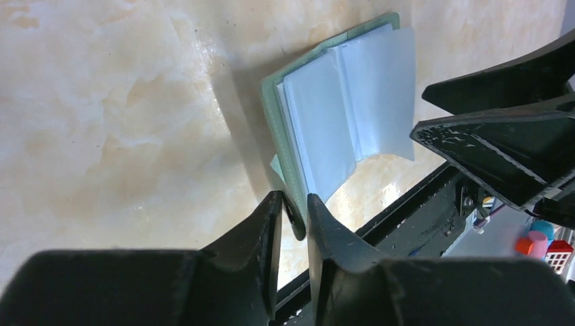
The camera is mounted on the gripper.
[request] How much more distant than the point at <82, 246> is the point at <448, 104>?
(A) 0.054 m
(B) 0.098 m
(C) 0.017 m
(D) 0.030 m
[reply] B
[request] How much more distant than the point at <182, 147> is the point at <458, 185>?
(A) 0.126 m
(B) 0.234 m
[reply] B
[request] How much more distant than the point at <76, 58> is the point at <511, 200>?
(A) 0.111 m
(B) 0.051 m
[reply] B
[request] The point at <511, 200> and the point at <82, 246>: distance?
(A) 0.463 m
(B) 0.242 m
[reply] B
[request] What distance is there between the point at <448, 104> and the point at <458, 185>?
(A) 0.092 m
(B) 0.198 m
[reply] B
[request] Give me the direct distance from the point at <182, 147> to the point at <76, 58>.
(A) 0.100 m
(B) 0.062 m
(C) 0.163 m
(D) 0.038 m
[reply] B
[request] What is the depth value of the point at <151, 200>?
(A) 0.319 m
(B) 0.160 m
[reply] B
